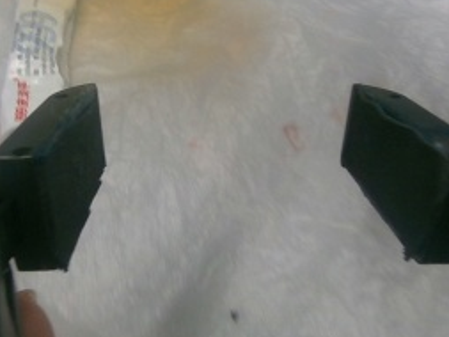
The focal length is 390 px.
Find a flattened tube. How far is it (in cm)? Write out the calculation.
Position in the image: (38, 43)
Endpoints: (12, 50), (66, 56)
Size in pixels = √((66 − 12)² + (56 − 50)²) = 54 px
Physical size ≈ 2.1 cm
Depth = focal length × physical size ÷ size in pixels = 390 × 2.1 ÷ 54 = 15.2 cm
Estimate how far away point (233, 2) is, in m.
0.213
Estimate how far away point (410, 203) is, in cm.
8.5
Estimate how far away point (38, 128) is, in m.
0.082
